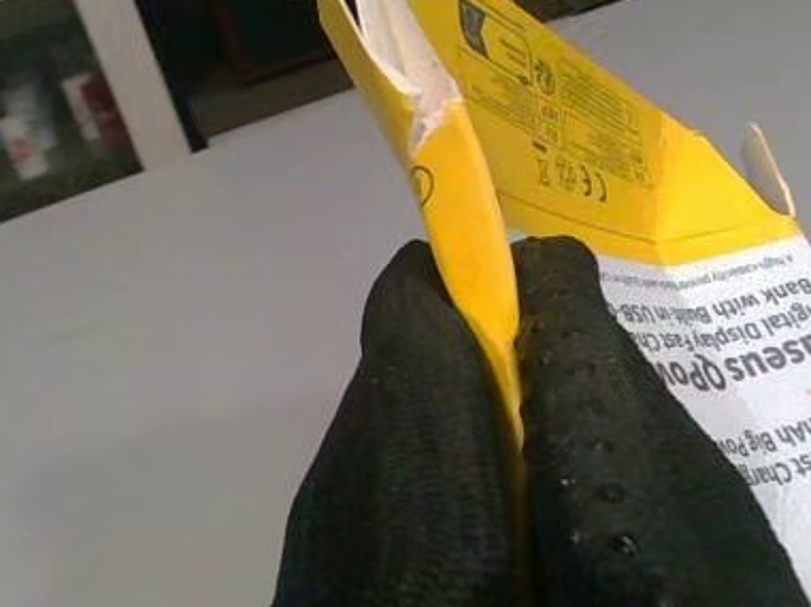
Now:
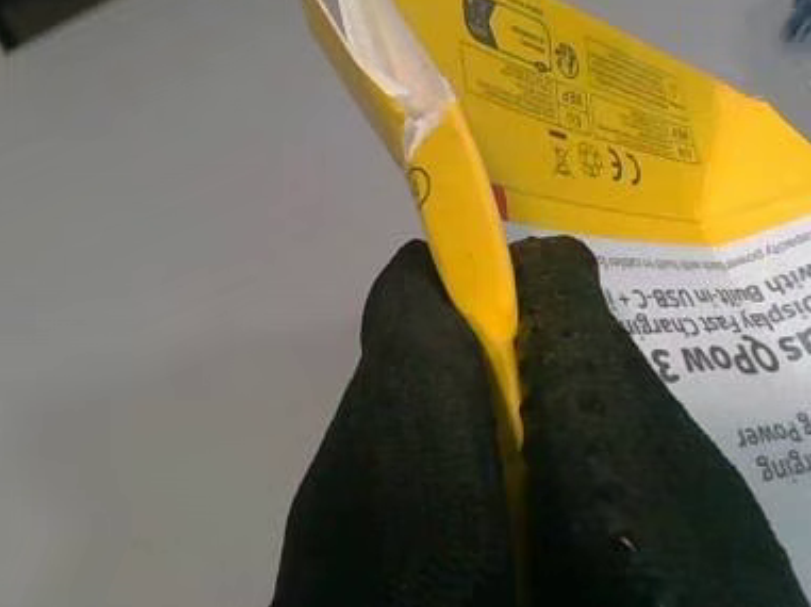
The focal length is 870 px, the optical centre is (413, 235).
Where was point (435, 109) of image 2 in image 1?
moved
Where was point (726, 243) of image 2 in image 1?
moved
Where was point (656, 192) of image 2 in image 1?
moved
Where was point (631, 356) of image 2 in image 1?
on the gripper
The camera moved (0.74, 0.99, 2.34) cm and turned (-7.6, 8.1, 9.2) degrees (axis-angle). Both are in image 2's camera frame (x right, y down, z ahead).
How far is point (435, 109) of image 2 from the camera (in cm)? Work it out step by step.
In image 1: it moved, so can't triangulate
Depth ≈ 8.7 cm
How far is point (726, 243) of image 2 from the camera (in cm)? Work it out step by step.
In image 1: it moved, so can't triangulate
Depth ≈ 14.4 cm
